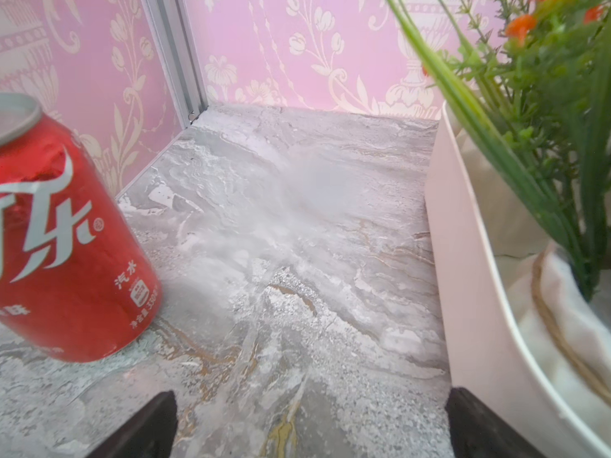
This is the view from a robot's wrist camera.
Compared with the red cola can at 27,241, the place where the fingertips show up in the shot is lower.
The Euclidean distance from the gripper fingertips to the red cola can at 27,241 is 114 mm.
